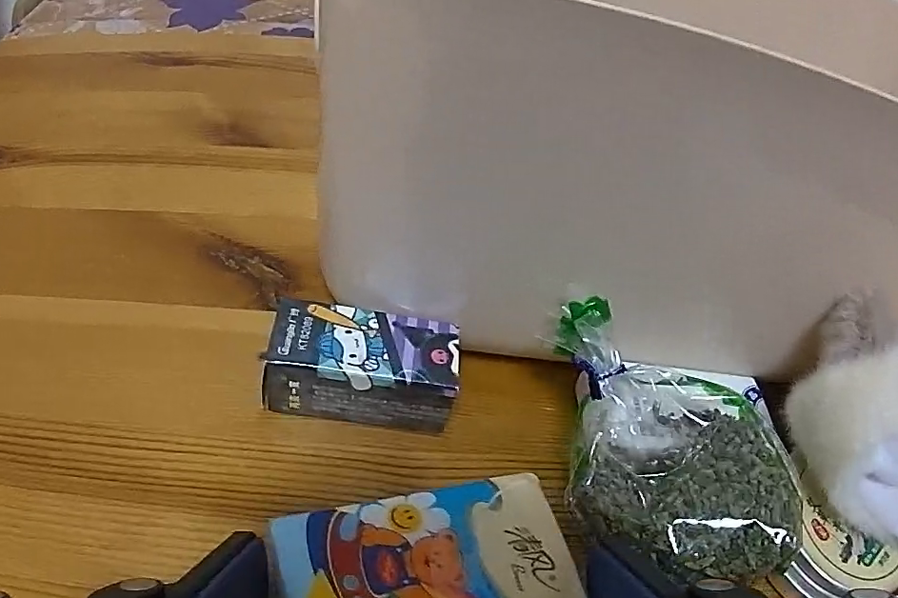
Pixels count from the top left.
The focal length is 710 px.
Q: From the camera's view, does the small dark carton @ [333, 360] sit to the right or to the left of the beige plastic bin @ [576, 89]?
A: Left.
Q: To reach the beige plastic bin @ [576, 89] in this image, which way should the small dark carton @ [333, 360] go vertically?
A: Up.
Q: With an aperture of 5 centimeters, is the gripper too narrow for the small dark carton @ [333, 360]? Write 1 for yes and 0 for no.
A: 0
